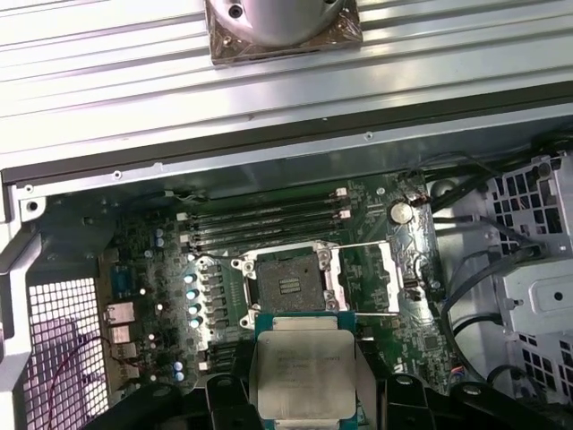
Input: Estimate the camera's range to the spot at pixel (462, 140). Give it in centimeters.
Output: roughly 25.5cm
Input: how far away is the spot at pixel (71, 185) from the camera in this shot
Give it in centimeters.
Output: roughly 19.3cm
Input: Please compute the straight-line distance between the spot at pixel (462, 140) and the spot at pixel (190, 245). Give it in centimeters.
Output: roughly 23.9cm
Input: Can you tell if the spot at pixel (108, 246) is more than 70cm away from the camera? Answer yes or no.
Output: no
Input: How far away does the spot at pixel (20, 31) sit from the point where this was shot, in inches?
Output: roughly 15.1in
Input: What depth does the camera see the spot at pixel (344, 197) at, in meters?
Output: roughly 0.326m
